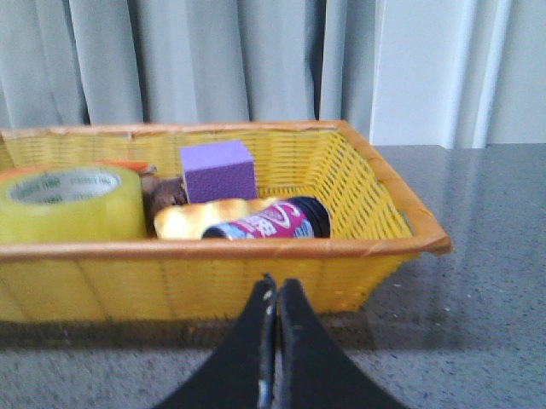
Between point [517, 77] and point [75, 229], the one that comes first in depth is point [75, 229].
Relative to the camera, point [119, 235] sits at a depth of 31.9 cm.
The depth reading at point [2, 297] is 23.5 cm.
